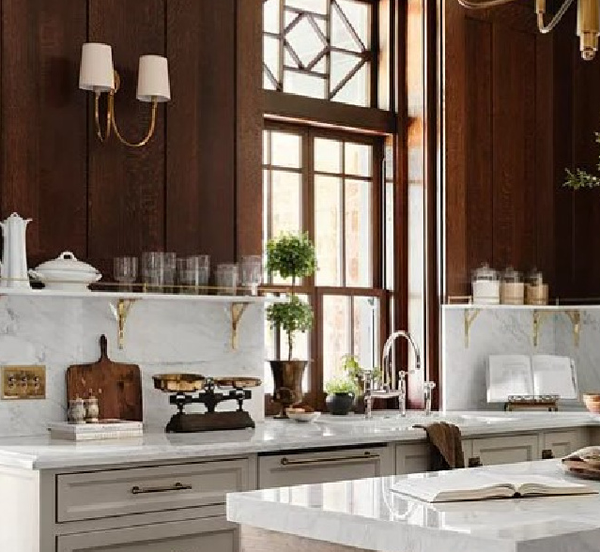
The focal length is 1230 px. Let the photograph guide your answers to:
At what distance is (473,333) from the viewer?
6185 mm

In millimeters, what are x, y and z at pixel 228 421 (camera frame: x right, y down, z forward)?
(-278, 567, 4813)

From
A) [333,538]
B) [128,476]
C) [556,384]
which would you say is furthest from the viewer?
[556,384]

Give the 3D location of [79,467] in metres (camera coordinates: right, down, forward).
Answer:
(-0.70, 0.61, 3.95)

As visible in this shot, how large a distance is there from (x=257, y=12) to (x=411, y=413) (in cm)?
196

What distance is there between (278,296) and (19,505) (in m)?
1.87

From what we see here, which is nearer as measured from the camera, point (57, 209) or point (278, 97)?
point (57, 209)

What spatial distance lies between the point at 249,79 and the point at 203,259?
852 mm

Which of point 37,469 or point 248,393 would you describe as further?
point 248,393

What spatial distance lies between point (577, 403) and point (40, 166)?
3137 mm

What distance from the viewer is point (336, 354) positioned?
5981 mm

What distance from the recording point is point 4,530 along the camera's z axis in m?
4.06

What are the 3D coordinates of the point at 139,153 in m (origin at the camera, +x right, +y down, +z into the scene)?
(-0.64, -0.49, 4.99)

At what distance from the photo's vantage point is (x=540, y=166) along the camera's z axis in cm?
655

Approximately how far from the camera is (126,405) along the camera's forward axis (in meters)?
4.88

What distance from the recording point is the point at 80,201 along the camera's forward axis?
4830mm

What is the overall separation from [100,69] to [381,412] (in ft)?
7.03

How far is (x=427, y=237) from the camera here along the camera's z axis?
6.07 m

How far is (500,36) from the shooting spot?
21.0ft

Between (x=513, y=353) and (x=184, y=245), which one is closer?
(x=184, y=245)

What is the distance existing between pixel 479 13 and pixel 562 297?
5.08 feet

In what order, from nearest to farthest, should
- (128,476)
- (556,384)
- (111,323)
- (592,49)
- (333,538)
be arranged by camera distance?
(333,538) → (592,49) → (128,476) → (111,323) → (556,384)

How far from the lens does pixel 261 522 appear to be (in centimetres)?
283
